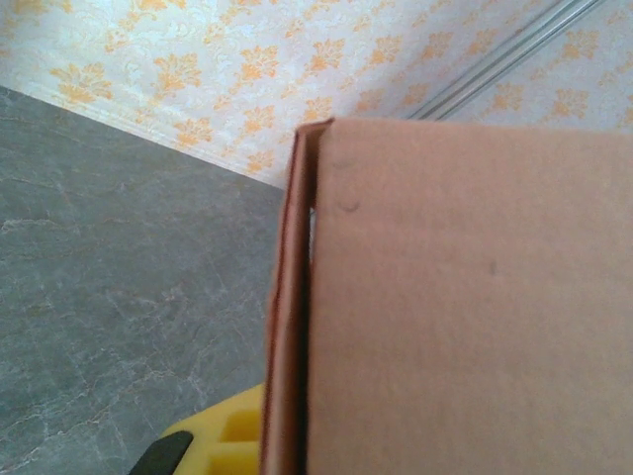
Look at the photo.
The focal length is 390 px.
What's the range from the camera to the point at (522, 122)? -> 63.5 centimeters
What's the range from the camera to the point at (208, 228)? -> 47.5 centimeters
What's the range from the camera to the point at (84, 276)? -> 30.6 centimeters
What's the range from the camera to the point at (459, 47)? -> 60.5 centimeters
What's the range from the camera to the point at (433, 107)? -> 69.7 centimeters
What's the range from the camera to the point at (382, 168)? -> 4.0 centimeters
